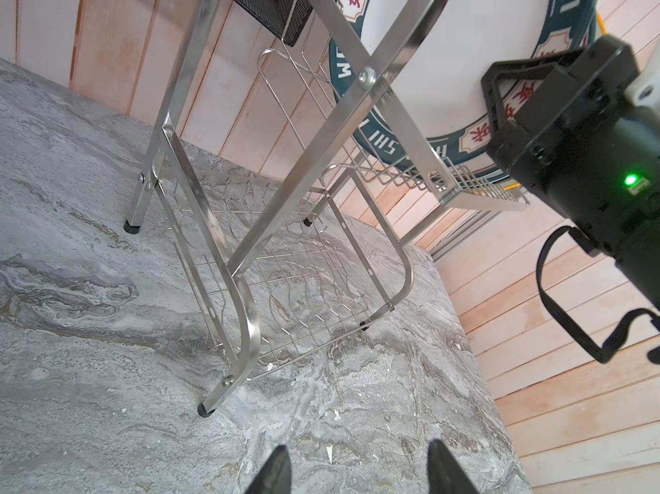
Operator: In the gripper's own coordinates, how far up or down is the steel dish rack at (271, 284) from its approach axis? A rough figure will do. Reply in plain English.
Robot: Go 13 centimetres down.
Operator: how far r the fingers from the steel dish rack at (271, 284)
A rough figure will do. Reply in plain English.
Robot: Distance from the fingertips to the steel dish rack: 41 centimetres.
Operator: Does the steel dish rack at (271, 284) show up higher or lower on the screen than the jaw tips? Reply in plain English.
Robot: The steel dish rack at (271, 284) is higher in the photo.
